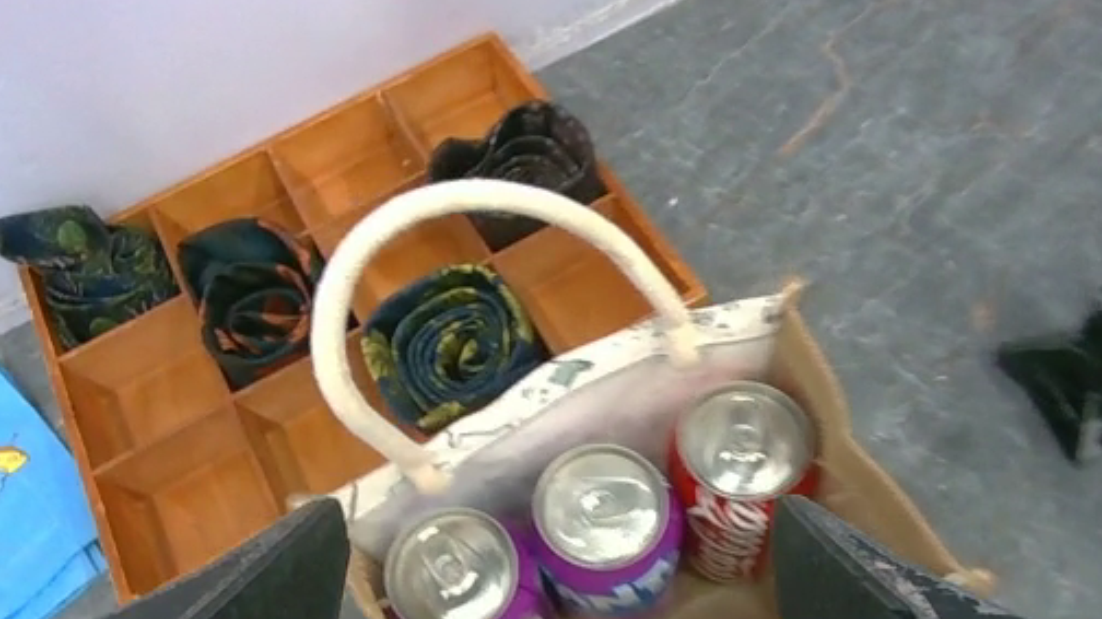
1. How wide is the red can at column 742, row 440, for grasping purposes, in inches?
2.3in
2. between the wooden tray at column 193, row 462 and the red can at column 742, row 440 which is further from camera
the wooden tray
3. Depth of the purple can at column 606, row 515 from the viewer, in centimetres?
34.8cm
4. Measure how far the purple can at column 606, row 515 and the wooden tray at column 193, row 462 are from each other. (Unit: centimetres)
27.5cm
